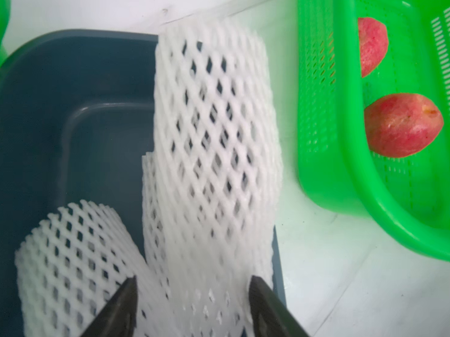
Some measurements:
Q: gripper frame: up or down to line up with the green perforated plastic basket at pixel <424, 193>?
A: down
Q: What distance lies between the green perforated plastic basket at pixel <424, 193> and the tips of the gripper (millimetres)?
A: 295
